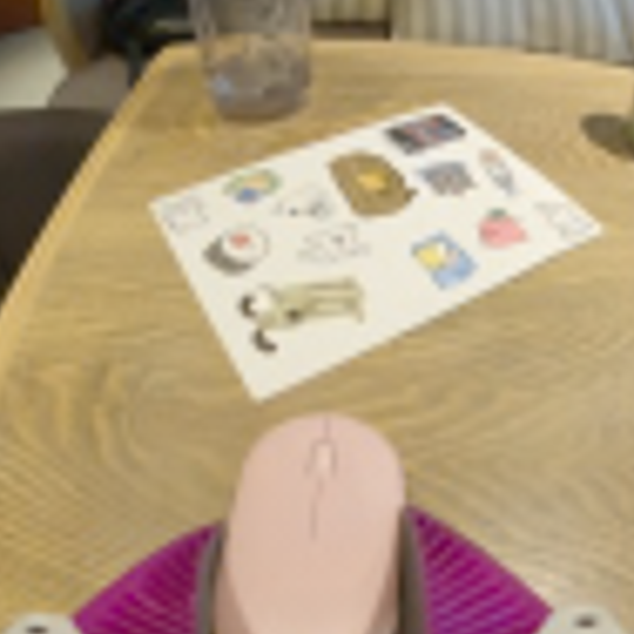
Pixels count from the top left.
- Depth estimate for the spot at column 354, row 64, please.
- 434 millimetres or so.
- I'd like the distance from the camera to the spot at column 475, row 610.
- About 106 millimetres.
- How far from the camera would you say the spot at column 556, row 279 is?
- It's about 279 millimetres away.
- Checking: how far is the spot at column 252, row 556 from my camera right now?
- It's roughly 138 millimetres from the lens.
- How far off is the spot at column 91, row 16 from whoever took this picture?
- Approximately 967 millimetres.
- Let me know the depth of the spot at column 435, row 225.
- Estimated at 307 millimetres.
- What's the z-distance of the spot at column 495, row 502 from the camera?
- Looks like 209 millimetres.
